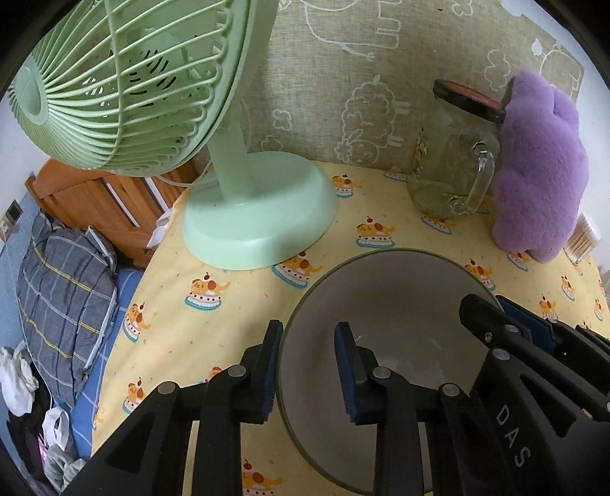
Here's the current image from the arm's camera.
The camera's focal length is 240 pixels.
1. which one closer to camera, the spot at pixel (406, 252) or the spot at pixel (352, 235)?
[A] the spot at pixel (352, 235) [B] the spot at pixel (406, 252)
[B] the spot at pixel (406, 252)
2. hey which is further back, the spot at pixel (500, 188) or the spot at pixel (334, 292)
[A] the spot at pixel (500, 188) [B] the spot at pixel (334, 292)
[A] the spot at pixel (500, 188)
3. What distance is the spot at pixel (148, 391) from the camera at?
[A] 27.5 cm [B] 3.5 cm [C] 13.9 cm [D] 7.0 cm
[C] 13.9 cm
4. Estimate depth: the spot at pixel (254, 97).
[A] 32.0 cm [B] 22.6 cm
[B] 22.6 cm
5. Quick one: depth of the spot at pixel (292, 415)?
[A] 8.2 cm [B] 4.5 cm [C] 2.4 cm
[A] 8.2 cm
6. Distance of the spot at pixel (352, 235) relative to the spot at pixel (148, 391)?
[A] 10.7 cm [B] 23.0 cm [C] 49.3 cm
[B] 23.0 cm
7. how far is the spot at pixel (254, 97) from the spot at pixel (292, 415) in real life
[A] 119.3 cm [B] 60.8 cm [C] 31.0 cm [D] 15.8 cm
[C] 31.0 cm
